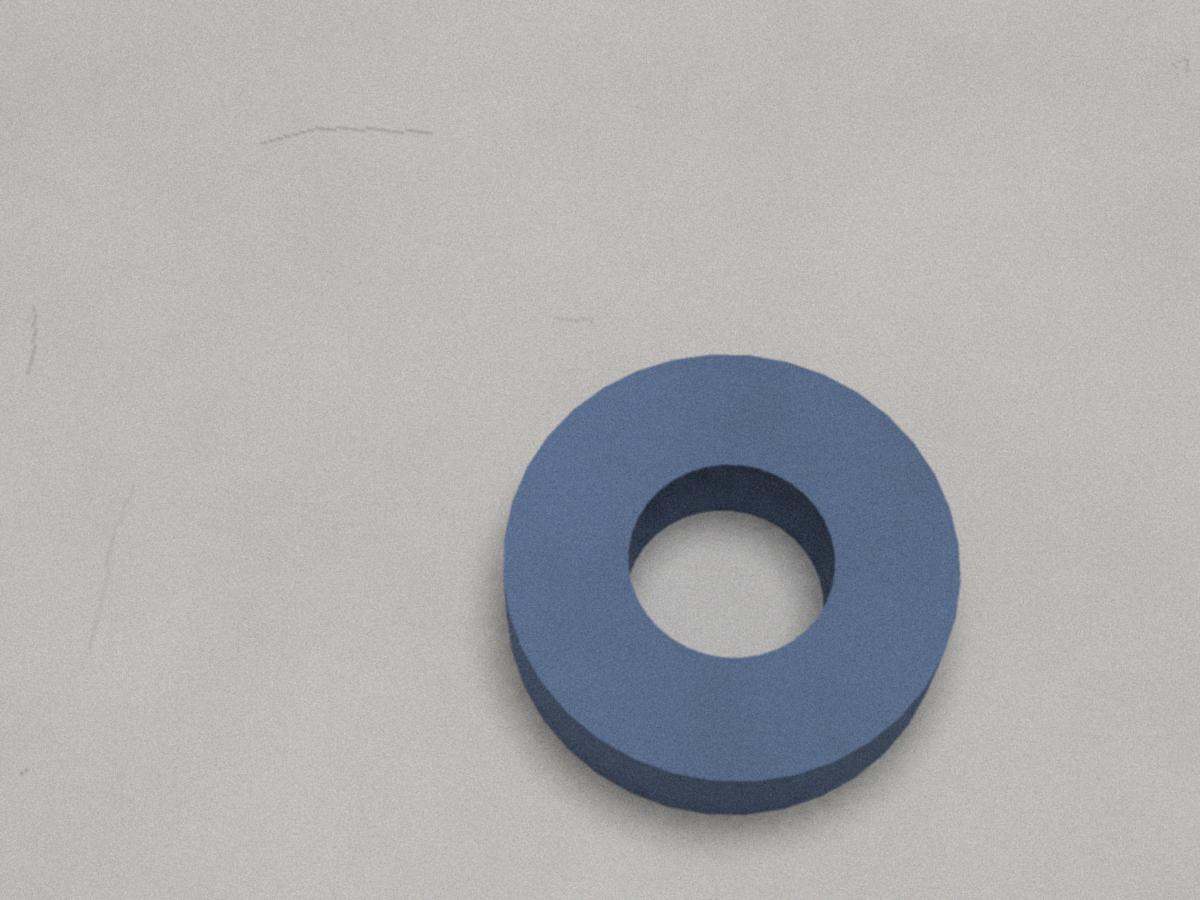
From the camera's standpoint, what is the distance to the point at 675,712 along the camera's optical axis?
1.140 feet

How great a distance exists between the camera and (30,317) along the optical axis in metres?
0.40

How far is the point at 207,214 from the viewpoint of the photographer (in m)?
0.40

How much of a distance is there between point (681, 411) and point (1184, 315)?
0.307ft

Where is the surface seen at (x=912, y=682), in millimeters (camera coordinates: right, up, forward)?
(47, -35, 350)

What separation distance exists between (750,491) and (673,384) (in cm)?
2.1

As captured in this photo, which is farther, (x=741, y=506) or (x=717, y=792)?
(x=741, y=506)

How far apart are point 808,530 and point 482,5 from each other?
12.0 cm

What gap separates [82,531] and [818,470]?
0.395ft

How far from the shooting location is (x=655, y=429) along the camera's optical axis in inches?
14.43

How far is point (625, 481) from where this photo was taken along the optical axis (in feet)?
1.19

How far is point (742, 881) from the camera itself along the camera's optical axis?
356mm

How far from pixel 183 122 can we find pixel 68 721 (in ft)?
0.36

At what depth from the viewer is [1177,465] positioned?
1.265ft

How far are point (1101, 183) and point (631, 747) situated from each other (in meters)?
0.14

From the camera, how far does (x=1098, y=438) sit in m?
0.39

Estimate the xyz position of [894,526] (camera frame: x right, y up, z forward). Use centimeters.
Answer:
(4.6, -1.2, 36.0)

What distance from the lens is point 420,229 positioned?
1.321 ft

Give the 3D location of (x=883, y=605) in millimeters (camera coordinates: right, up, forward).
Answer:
(43, -24, 355)
